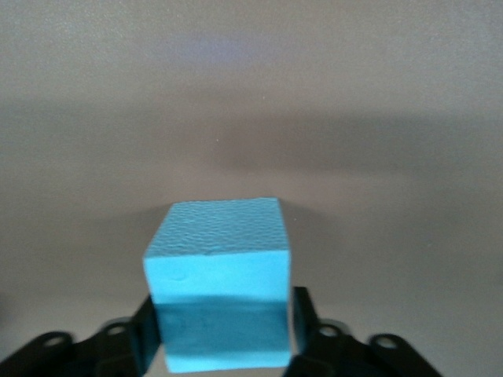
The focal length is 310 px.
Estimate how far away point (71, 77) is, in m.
0.15
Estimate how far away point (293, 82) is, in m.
0.15
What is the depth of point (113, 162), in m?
0.16
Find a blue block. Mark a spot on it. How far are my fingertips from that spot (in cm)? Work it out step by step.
Where the fingertips would meet: pixel (233, 300), depth ~ 16.4 cm
Blue block: pixel (217, 257), depth ~ 11.7 cm
Forward = object depth - fingertip depth = 11.7 - 16.4 = -4.7 cm
Right of the fingertips ~ -0.3 cm
Down from the fingertips ~ -3.4 cm
Straight-line distance = sqrt(forward**2 + right**2 + down**2) = sqrt((-4.7)**2 + (-0.3)**2 + (-3.4)**2) = 5.8 cm
